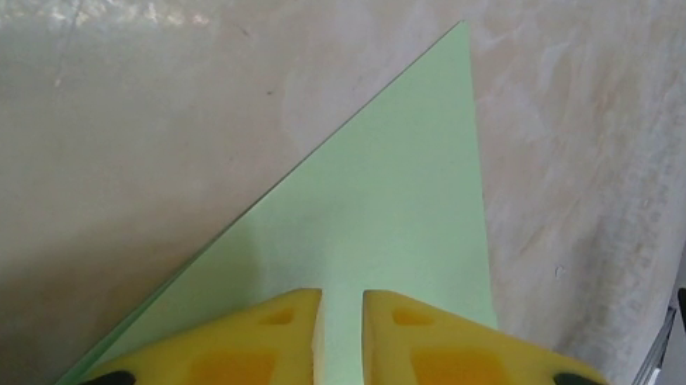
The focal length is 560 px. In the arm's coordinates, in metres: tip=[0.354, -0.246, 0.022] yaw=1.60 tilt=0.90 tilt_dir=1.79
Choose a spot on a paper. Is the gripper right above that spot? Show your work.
Paper: at (388, 194)
Going straight down, the gripper lands at: (310, 299)
Gap right in the picture ≈ 0.022 m
Gap up in the picture ≈ 0.012 m
Picture right, in the arm's axes = (cos(yaw), sin(yaw)) = (cos(1.60), sin(1.60)) = (-0.029, 1.000)
Picture up, in the arm's axes = (-sin(yaw), cos(yaw)) = (-1.000, -0.029)
Move = gap right * picture right + gap up * picture up = 0.022 * (-0.029, 1.000) + 0.012 * (-1.000, -0.029) = (-0.013, 0.022) m
Goal = tip + move = (0.354, -0.246) + (-0.013, 0.022) = (0.341, -0.224) m
Length of the move = sqrt((-0.013)^2 + 0.022^2) = 0.026 m
Lined up (within 0.02 m)? 0.026 >= 0.02, so no
